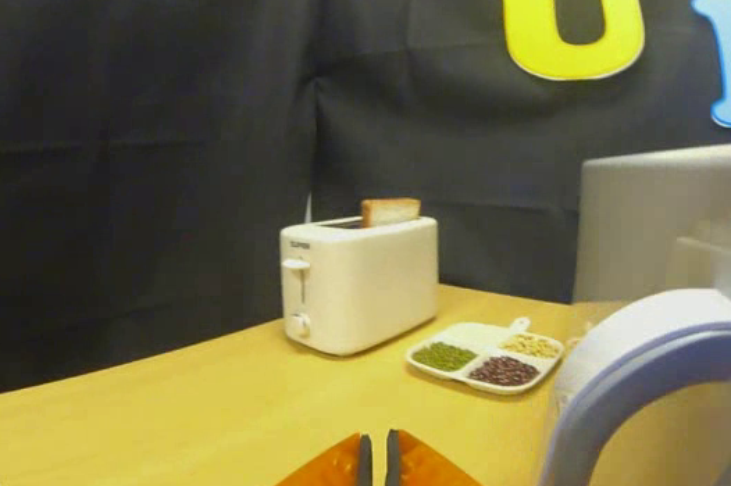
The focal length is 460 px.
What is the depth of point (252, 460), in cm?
31.1
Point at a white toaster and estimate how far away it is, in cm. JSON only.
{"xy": [356, 285], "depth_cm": 51.2}
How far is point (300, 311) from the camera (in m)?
0.53
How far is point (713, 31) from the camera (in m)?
0.53
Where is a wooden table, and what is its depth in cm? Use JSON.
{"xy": [154, 435], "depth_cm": 33.4}
